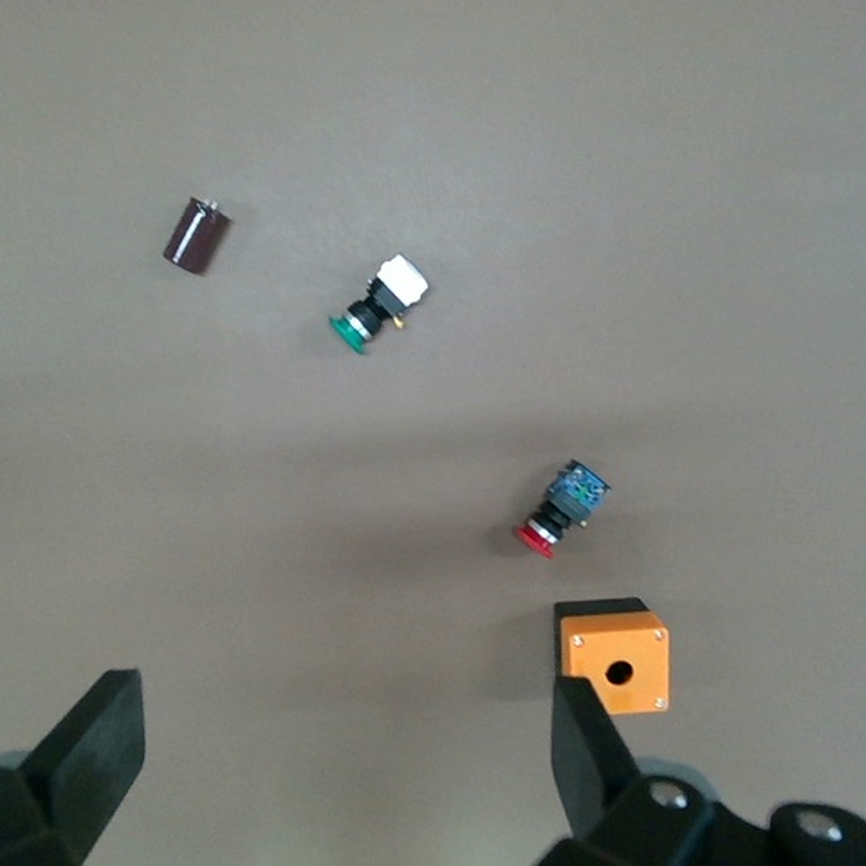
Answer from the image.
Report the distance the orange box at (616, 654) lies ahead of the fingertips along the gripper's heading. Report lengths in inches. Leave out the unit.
14.3
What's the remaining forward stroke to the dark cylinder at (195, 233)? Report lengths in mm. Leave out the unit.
390
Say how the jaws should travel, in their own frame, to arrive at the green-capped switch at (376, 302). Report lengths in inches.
left: 0.1, up: 4.7, forward: 15.4
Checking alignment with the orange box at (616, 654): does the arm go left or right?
right
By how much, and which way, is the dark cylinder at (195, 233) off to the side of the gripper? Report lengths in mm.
left: 141
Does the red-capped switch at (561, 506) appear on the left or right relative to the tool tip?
right
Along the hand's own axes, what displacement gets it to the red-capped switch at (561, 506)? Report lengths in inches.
right: 5.7, down: 1.7, forward: 15.5
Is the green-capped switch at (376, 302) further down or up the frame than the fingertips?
Up.
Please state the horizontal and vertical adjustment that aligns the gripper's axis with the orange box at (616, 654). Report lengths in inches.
right: 7.2, down: 6.1
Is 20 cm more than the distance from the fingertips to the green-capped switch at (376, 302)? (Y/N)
N.
